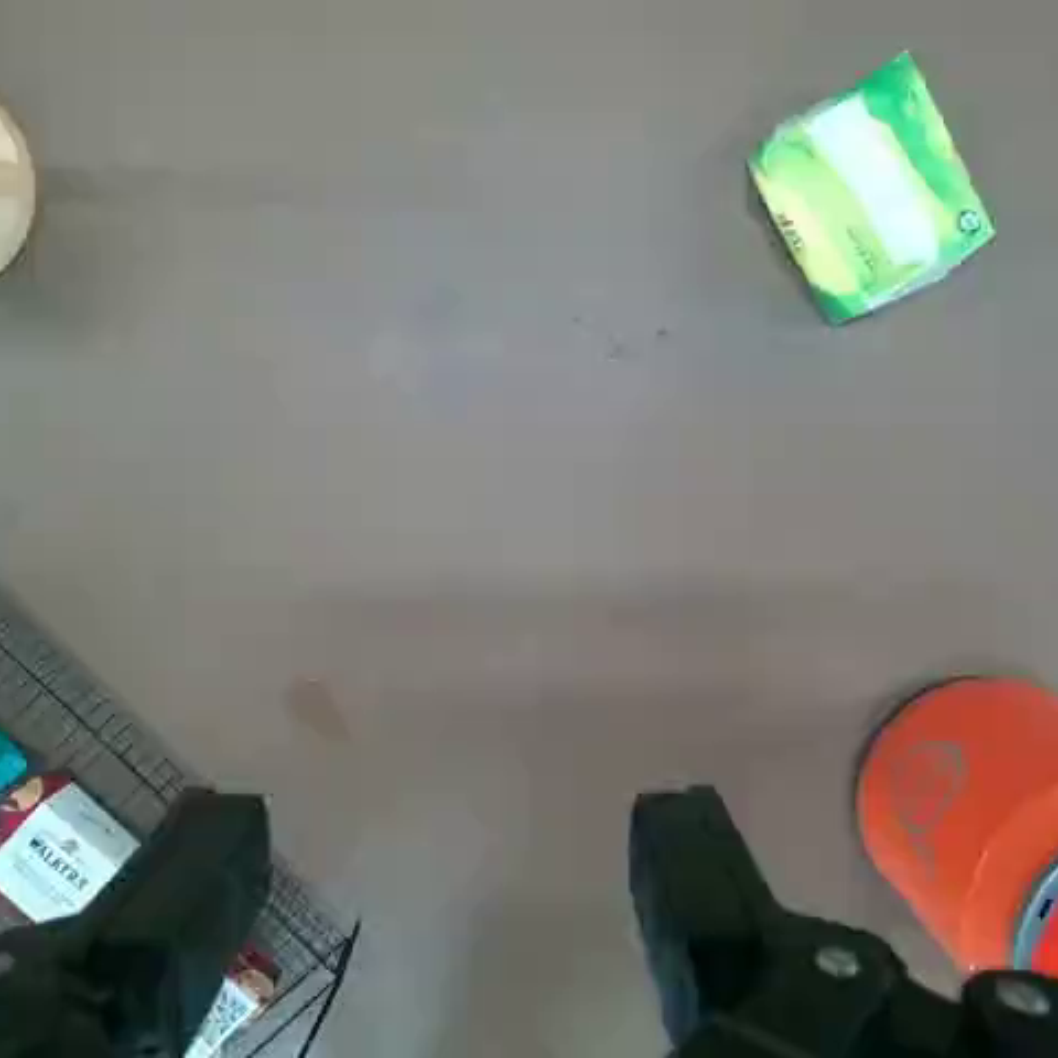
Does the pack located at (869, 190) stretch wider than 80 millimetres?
Yes
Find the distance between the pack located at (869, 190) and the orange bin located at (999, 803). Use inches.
14.7 inches
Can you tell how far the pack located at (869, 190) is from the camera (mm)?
524 millimetres
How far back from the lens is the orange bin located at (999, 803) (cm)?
48.4 centimetres
